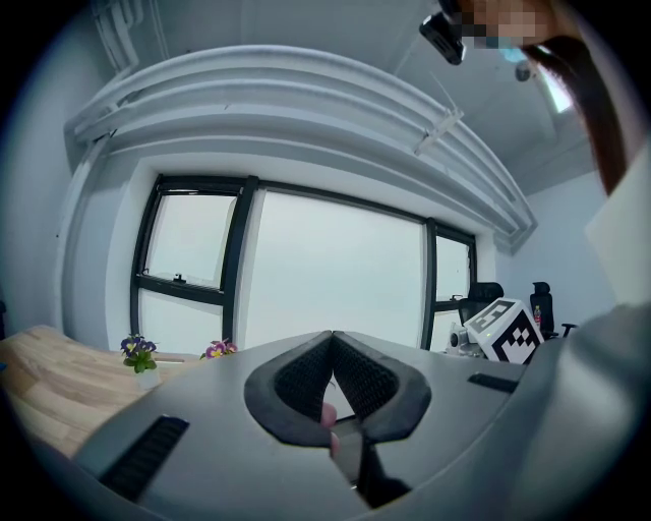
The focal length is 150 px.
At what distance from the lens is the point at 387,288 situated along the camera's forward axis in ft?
4.049

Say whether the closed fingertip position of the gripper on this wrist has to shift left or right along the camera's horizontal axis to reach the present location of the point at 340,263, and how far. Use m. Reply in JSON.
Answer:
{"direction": "right", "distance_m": 0.092}

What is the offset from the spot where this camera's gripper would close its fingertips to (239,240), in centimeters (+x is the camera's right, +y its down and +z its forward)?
(-58.6, -17.9, 81.9)

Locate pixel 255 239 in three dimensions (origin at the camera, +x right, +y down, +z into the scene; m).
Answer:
(-0.514, -0.144, 1.043)

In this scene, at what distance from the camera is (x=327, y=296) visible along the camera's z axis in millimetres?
1114

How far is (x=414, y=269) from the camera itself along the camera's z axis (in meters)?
1.322

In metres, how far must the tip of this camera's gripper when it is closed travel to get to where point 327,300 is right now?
1.032

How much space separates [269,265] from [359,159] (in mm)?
978

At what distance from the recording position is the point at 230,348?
13.56 inches

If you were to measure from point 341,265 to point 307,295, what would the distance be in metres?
0.340

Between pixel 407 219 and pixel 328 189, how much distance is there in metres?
0.800

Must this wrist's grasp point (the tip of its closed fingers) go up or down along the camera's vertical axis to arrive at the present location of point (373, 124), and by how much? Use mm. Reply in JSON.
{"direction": "up", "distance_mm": 842}

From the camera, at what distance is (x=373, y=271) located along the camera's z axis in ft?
4.003

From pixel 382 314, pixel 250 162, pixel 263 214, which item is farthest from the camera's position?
pixel 382 314

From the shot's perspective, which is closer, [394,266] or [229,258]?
[229,258]

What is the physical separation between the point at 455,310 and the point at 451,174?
1.405 m

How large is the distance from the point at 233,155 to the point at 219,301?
37.54 inches

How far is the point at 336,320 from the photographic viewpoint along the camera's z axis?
1.112 metres

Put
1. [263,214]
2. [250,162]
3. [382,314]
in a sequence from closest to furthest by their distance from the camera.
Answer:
[250,162] < [263,214] < [382,314]

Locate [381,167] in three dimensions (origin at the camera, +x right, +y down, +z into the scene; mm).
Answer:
(396, -668, 977)

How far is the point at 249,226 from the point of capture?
1.020 meters

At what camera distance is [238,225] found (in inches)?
36.85

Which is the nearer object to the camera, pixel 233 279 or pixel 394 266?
pixel 233 279

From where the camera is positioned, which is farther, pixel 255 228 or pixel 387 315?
pixel 387 315

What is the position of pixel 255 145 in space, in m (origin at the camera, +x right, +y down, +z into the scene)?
(-0.451, -0.726, 0.785)

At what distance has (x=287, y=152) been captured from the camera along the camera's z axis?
824 millimetres

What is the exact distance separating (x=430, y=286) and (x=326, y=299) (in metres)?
0.994
